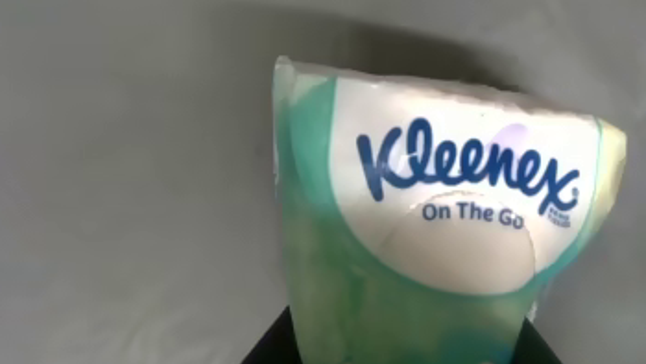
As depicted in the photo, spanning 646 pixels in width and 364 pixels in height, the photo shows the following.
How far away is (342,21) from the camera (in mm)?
109

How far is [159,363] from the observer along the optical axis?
12.3 centimetres

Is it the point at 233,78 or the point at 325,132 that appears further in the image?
the point at 233,78

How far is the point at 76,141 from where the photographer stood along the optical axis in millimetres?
116

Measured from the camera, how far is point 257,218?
11.7 centimetres

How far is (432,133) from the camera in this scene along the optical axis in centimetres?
6.5

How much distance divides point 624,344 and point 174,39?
10.5 cm

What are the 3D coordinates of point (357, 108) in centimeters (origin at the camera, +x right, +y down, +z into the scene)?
(0.4, -0.8, 6.6)

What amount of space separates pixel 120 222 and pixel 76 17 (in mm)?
38

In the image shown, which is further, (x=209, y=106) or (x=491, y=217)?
(x=209, y=106)

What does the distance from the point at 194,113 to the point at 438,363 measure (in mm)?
67

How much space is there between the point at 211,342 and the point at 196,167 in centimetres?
3.4

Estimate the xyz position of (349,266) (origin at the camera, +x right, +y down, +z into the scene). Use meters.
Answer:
(0.003, 0.009, 0.069)

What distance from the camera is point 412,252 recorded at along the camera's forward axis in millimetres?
67

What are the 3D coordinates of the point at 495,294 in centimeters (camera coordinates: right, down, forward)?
(2.0, 1.3, 6.8)

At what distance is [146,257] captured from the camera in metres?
0.119

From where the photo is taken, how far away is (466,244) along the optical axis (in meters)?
0.066

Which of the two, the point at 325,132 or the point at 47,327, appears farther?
the point at 47,327

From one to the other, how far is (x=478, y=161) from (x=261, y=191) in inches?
2.29

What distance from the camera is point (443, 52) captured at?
0.355ft
